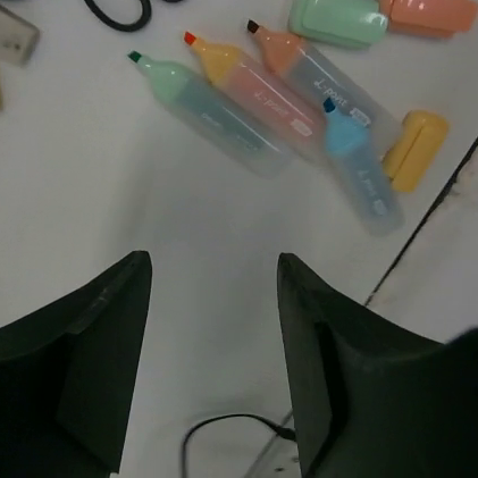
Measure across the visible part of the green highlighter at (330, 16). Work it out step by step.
Actual size: about 4.7 cm
Edge pixels: (291, 7), (386, 30)
Size in the image = sqrt((386 - 291)^2 + (30 - 7)^2) = 98 px
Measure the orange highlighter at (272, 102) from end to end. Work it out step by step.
Actual size: about 9.3 cm
Edge pixels: (186, 34), (323, 143)
Size in the image = sqrt((323 - 186)^2 + (143 - 34)^2) = 175 px
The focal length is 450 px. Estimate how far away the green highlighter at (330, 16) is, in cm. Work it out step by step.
Distance from the camera = focal length * actual size / size in the image = 450 * 4.7 / 98 = 21.6 cm
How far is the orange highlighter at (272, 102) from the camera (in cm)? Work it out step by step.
Distance from the camera = focal length * actual size / size in the image = 450 * 9.3 / 175 = 23.9 cm
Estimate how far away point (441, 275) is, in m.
0.297
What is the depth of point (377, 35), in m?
0.212
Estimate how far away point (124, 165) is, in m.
0.261
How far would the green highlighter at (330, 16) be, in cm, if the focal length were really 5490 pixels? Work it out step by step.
Distance from the camera = focal length * actual size / size in the image = 5490 * 4.7 / 98 = 263.3 cm
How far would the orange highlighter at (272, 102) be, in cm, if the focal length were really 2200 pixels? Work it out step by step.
Distance from the camera = focal length * actual size / size in the image = 2200 * 9.3 / 175 = 116.9 cm
